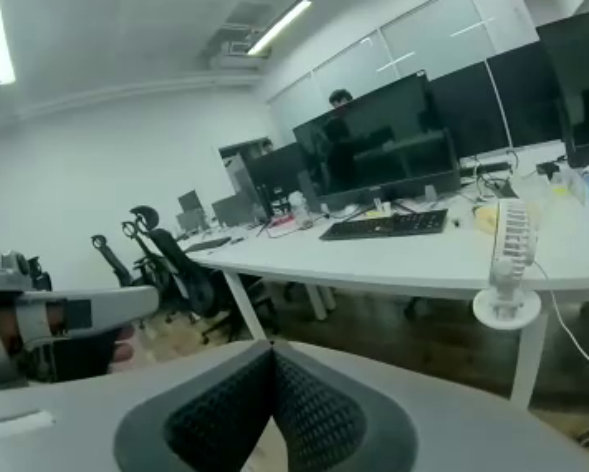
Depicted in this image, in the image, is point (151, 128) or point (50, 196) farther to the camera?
point (151, 128)

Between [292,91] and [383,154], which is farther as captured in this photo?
[292,91]

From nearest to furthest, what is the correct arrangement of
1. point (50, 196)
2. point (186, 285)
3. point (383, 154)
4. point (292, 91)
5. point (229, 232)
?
point (383, 154), point (186, 285), point (229, 232), point (50, 196), point (292, 91)

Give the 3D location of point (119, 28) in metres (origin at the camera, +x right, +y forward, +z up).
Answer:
(-2.082, 2.004, 2.474)

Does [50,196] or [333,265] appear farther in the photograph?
[50,196]

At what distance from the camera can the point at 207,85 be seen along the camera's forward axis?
11.453 ft

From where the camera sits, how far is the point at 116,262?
2481 mm

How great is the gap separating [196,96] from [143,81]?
40.81 inches

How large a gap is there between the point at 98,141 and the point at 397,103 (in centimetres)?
363.2

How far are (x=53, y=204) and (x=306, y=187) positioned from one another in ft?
10.443

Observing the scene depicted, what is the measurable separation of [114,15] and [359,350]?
3.929 metres

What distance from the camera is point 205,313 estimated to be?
1.598 m

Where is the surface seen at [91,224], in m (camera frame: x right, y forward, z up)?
(-2.578, 2.617, 0.104)

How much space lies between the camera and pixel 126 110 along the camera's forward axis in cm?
288.2

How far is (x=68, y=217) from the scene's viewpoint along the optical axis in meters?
2.427

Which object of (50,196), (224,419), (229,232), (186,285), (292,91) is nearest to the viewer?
(224,419)

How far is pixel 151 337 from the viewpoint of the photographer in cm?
227.3

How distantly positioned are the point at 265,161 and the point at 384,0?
9.101 feet

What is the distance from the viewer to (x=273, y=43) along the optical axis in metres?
3.574

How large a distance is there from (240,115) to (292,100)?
3.249 ft

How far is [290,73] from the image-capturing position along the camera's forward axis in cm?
370.1

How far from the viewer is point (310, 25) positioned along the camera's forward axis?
304.2cm

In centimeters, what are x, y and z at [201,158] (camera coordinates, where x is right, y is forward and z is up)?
(-147.9, 366.2, 122.5)
